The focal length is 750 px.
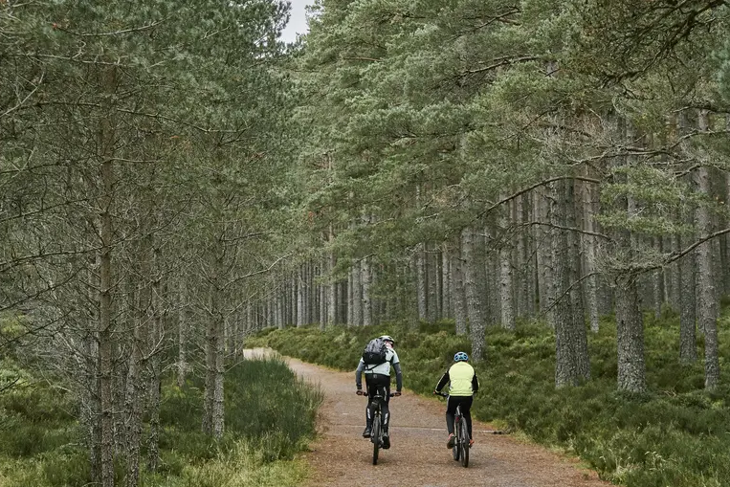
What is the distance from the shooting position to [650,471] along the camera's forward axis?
32.2ft

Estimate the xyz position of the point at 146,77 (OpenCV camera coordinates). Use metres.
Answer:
(-2.21, -1.70, 7.80)

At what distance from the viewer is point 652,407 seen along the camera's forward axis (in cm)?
1311

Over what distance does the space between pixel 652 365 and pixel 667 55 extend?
42.3ft

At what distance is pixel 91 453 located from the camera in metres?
9.82

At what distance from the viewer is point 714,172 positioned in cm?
2727

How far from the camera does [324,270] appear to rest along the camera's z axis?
47.8m

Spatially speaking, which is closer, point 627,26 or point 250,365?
point 627,26

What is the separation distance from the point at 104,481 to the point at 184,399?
892 cm

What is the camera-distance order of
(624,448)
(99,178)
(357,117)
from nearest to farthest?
(99,178) → (624,448) → (357,117)

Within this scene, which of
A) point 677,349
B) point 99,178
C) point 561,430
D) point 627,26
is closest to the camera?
point 627,26

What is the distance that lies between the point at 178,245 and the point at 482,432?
6.83m

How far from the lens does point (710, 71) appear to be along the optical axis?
9001 millimetres

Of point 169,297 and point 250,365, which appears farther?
point 250,365

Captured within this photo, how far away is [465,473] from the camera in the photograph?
11077mm

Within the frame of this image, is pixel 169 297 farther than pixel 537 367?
No

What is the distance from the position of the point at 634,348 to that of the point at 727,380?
274 cm

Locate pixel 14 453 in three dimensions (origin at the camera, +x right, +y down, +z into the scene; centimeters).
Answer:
(-490, 293, 1132)

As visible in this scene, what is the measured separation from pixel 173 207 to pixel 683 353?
1332 centimetres

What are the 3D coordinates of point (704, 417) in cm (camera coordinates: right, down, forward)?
(557, 286, 1213)

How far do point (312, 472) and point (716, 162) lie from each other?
7.28 m

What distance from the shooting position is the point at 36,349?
1170 cm

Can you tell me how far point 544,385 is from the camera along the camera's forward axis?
16.7 m
